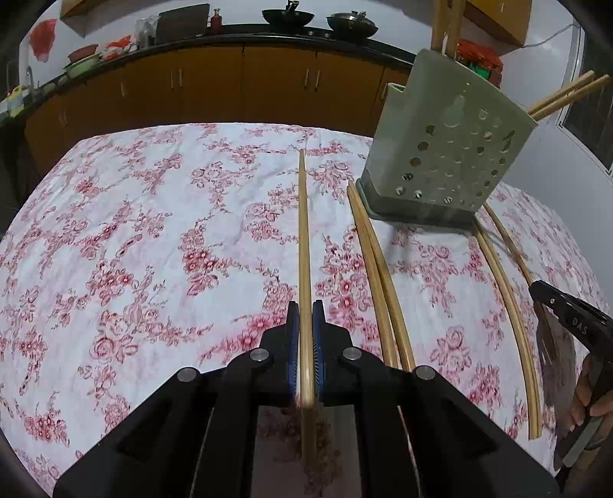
i need the depth for the spot at pixel (297, 437)
Options: 42.5 centimeters | 8.9 centimeters | 19.5 centimeters
8.9 centimeters
Tell me how far into the scene the spot at pixel (323, 45) sits, measured from the camera.
Options: 14.2 centimeters | 88.0 centimeters | 26.1 centimeters | 47.9 centimeters
88.0 centimeters
Which one is farther, camera-wise: the spot at pixel (424, 174) or the spot at pixel (378, 216)?
Options: the spot at pixel (378, 216) | the spot at pixel (424, 174)
the spot at pixel (378, 216)
what depth is the spot at pixel (363, 108) at
Options: 213.0 centimeters | 65.4 centimeters | 118.0 centimeters | 384.4 centimeters
118.0 centimeters
Give the depth of the spot at pixel (221, 222) relative to the camera.
Options: 8.0 centimeters | 1.8 centimeters | 16.8 centimeters | 3.8 centimeters
16.8 centimeters
Depth estimate for the spot at pixel (256, 99), please.
Options: 240.7 centimeters | 111.3 centimeters
111.3 centimeters
